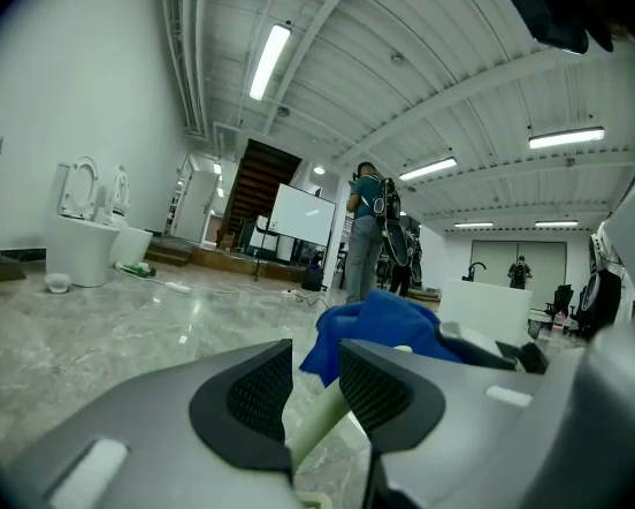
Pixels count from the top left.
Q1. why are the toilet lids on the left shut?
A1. They aren't shut, the lids on the toilets at left are raised.

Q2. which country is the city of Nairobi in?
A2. Kenya

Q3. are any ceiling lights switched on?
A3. Yes, several long ceiling lights are on.

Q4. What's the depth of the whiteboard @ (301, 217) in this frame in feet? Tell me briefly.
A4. Somewhere near 9.8 feet.

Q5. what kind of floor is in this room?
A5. It's a shiny, light-coloured floor with a marble-like pattern.

